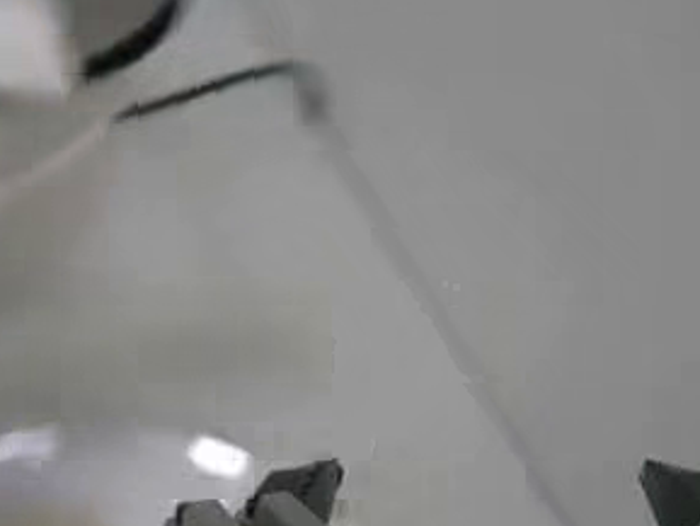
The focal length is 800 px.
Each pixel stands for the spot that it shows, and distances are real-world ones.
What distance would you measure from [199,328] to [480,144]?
8.77 inches

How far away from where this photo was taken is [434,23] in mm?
552

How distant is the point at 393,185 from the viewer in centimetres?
57.8

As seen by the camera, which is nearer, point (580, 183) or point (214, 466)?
point (214, 466)

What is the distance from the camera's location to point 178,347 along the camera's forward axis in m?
0.429

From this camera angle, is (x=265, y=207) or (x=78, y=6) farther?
(x=265, y=207)

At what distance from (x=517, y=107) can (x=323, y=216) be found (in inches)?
5.76

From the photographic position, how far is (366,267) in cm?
53.0

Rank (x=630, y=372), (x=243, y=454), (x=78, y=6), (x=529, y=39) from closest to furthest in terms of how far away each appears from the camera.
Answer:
(x=78, y=6), (x=243, y=454), (x=630, y=372), (x=529, y=39)

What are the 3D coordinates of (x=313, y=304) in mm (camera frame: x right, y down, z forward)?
(-20, 25, 490)

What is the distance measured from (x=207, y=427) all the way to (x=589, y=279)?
0.789 feet

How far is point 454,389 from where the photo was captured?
0.498 meters

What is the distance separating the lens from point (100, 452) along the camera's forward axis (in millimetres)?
357

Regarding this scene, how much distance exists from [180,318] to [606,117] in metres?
0.267

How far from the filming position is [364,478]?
43.1cm

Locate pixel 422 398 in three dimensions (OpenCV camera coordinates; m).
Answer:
(0.045, 0.083, 0.483)

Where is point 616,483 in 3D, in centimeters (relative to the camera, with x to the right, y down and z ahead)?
(16.4, 13.5, 46.6)

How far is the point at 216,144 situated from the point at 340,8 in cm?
14.6

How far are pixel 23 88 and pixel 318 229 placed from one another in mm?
303

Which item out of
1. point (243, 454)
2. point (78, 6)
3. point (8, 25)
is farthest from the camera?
point (243, 454)

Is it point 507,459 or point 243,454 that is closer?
point 243,454

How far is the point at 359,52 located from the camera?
0.585m

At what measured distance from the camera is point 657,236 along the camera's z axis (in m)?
0.433
